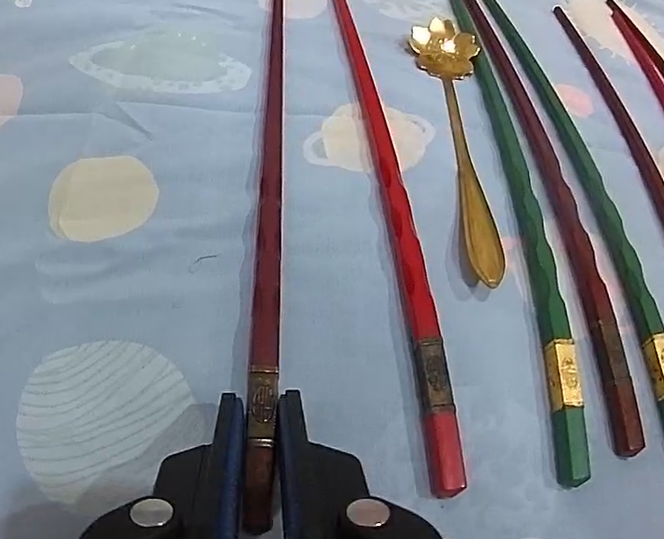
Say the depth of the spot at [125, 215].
~15.1 centimetres

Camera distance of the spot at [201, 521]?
~7.2 centimetres

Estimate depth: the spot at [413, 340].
~14.1 centimetres

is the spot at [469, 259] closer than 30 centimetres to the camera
yes

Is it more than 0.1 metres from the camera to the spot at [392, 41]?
yes

